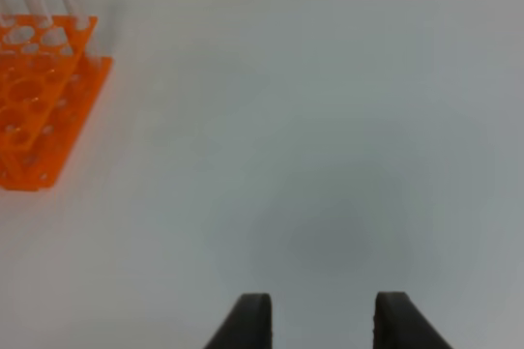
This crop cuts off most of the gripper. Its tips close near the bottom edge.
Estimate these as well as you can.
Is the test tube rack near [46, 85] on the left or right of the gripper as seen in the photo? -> left
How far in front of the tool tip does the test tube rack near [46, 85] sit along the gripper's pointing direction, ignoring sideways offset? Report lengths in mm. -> 345
